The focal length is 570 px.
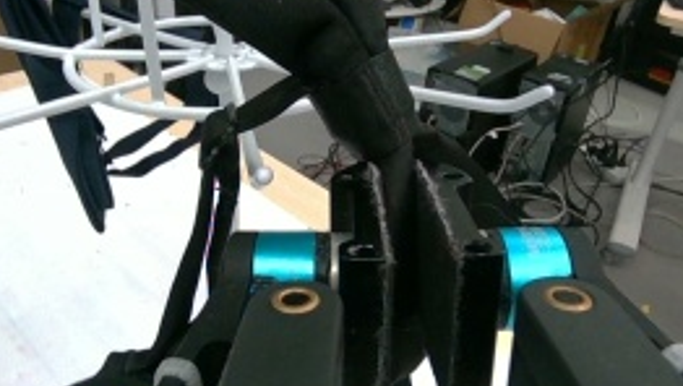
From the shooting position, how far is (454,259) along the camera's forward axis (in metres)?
0.079

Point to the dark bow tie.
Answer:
(63, 74)

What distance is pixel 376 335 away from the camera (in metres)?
0.084

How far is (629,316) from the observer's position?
0.066 metres

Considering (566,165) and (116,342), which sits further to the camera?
(566,165)

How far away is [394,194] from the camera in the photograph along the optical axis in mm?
103

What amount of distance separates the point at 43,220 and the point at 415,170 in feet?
1.333

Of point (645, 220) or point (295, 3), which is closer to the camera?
point (295, 3)

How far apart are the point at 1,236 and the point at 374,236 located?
413mm

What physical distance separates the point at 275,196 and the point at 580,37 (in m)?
2.226

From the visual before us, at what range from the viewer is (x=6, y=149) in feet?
1.674

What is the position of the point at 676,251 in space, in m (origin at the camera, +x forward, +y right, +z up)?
(1.543, 0.911, -0.159)

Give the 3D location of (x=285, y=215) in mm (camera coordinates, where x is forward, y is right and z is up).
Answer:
(460, -45, -18)

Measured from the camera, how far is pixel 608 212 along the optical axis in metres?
1.669

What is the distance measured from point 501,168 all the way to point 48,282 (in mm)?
1540

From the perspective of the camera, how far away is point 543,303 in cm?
6.9

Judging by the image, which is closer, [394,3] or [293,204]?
[293,204]

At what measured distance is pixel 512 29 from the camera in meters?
2.393
